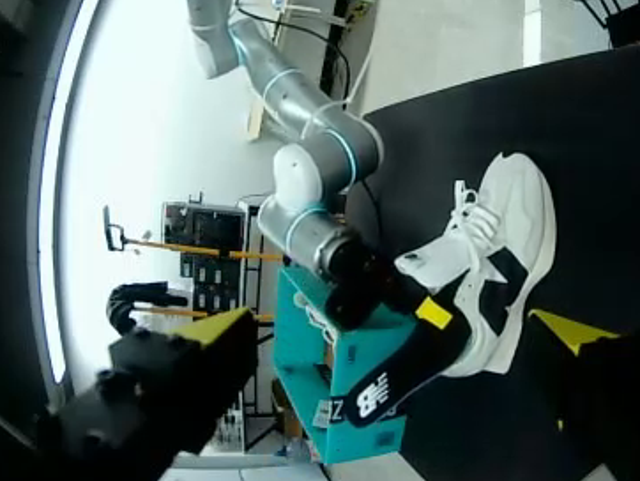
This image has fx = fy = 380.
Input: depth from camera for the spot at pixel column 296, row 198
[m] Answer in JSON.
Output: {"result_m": 0.599}
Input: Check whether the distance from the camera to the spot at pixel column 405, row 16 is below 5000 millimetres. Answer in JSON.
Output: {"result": true}
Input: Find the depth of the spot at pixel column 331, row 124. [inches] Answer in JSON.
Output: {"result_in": 24.5}
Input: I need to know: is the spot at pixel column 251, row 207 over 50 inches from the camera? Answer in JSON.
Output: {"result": true}
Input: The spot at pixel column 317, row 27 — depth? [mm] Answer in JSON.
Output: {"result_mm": 3322}
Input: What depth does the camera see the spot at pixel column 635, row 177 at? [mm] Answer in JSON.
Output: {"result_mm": 265}
